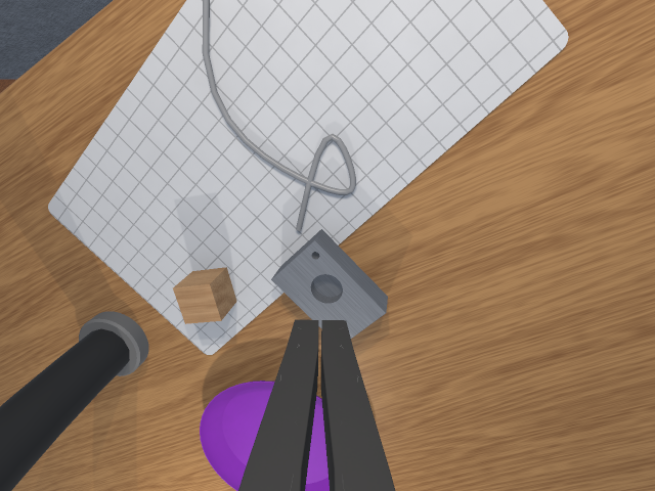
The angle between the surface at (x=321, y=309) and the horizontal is 0°.
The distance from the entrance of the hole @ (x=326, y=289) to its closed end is 15 millimeters.
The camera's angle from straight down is 23°.
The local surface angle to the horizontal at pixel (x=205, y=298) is 0°.
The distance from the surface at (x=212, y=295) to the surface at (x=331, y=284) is 131 millimeters.
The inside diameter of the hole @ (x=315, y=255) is 8 millimeters.
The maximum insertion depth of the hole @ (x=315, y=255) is 16 millimeters.
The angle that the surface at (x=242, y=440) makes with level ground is 0°.
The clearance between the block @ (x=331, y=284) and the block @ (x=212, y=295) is 67 millimeters.
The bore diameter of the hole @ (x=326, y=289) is 34 millimeters.
